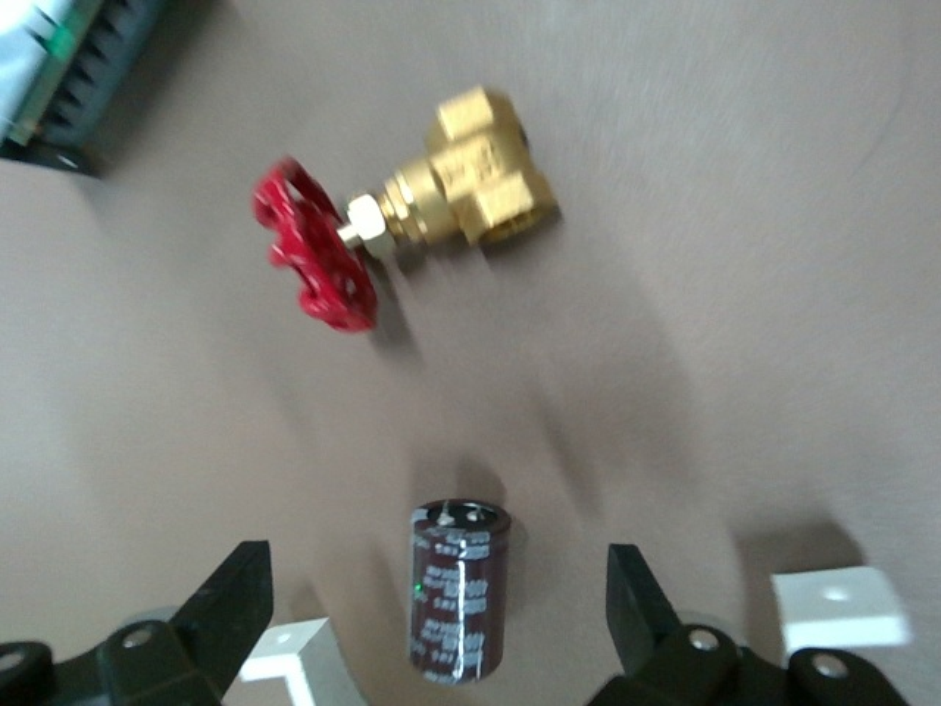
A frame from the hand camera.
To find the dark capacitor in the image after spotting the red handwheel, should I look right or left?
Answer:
right
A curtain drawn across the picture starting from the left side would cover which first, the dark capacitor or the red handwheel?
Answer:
the red handwheel
